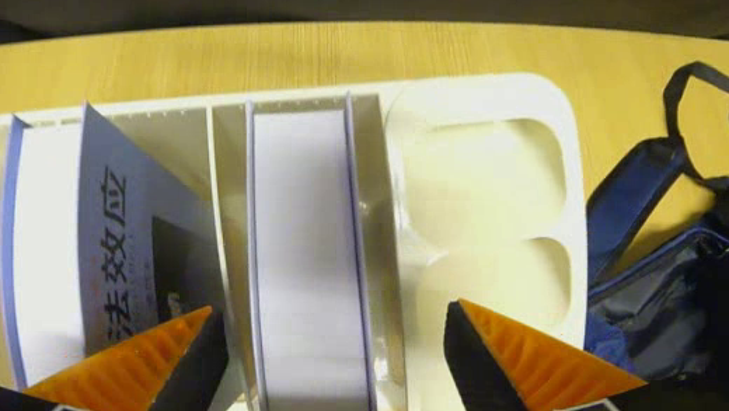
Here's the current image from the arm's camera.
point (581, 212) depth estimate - 202 millimeters.
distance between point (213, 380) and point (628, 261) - 368 millimeters.
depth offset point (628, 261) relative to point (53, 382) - 273 millimeters.
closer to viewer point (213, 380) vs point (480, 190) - Point (213, 380).
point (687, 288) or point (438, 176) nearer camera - Point (438, 176).
